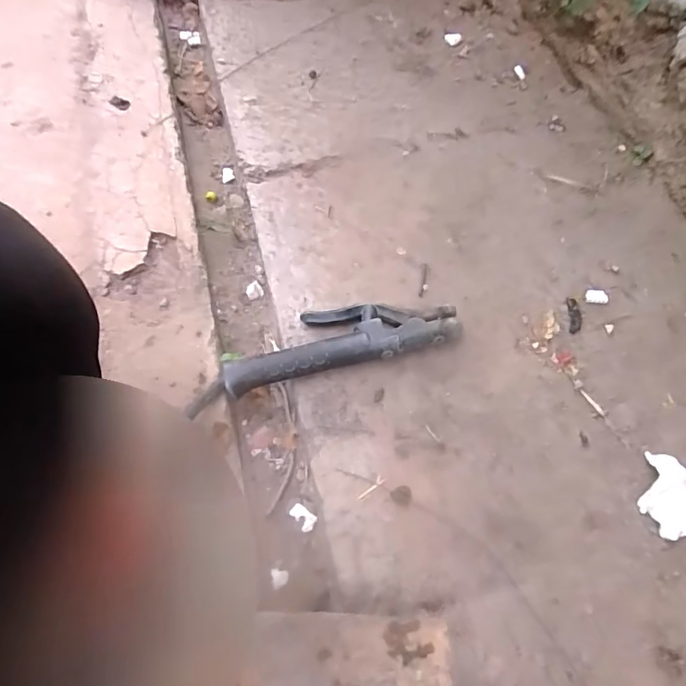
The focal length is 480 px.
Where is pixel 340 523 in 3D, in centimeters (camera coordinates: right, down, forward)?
(-0.3, 19.3, 50.8)

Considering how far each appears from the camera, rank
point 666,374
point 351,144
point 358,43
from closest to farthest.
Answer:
point 666,374 < point 351,144 < point 358,43

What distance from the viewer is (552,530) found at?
1.663 feet

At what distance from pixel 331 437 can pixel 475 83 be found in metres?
0.687

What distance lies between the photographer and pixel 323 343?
1.864ft

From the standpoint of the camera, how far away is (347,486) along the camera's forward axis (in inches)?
20.73

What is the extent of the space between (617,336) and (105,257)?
0.689 meters

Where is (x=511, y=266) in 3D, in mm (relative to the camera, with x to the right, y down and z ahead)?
(227, -103, 645)

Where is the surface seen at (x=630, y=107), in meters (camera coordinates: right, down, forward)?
(0.437, -0.359, 0.727)

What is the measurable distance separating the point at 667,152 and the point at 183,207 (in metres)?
0.696

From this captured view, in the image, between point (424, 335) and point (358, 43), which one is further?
point (358, 43)

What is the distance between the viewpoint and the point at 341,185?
72.1 centimetres

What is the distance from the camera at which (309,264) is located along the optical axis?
67.0 cm

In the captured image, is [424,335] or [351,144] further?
[351,144]

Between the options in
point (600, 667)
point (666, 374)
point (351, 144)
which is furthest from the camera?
point (351, 144)

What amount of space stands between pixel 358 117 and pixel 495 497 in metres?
0.617

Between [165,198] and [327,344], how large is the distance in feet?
1.166

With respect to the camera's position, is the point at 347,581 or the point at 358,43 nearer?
the point at 347,581

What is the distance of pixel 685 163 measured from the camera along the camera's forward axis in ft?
2.147

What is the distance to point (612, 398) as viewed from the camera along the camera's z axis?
571 mm

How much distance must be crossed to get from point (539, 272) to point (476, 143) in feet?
0.851

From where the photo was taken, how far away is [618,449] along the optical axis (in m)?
0.543

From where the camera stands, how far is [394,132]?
0.773m
